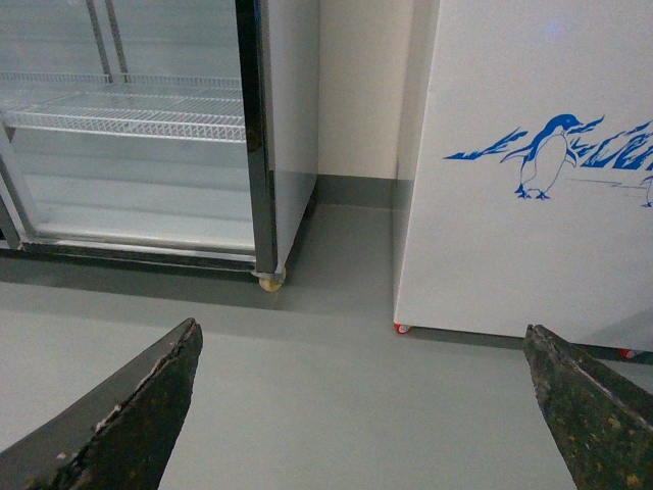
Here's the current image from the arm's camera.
hey which is further back, the point at (538,162) or the point at (632,402) Answer: the point at (538,162)
Distance of the point at (94,405) from the lens? Answer: roughly 69 mm
Can you tell me which is farther away, the point at (450,184) or the point at (321,316)? Answer: the point at (321,316)
Please tell me the depth of the point at (338,286) as seen from the camera. Answer: roughly 936 mm
Estimate the true distance between the point at (450,184) and the point at (448,53). Answer: roughly 176 mm
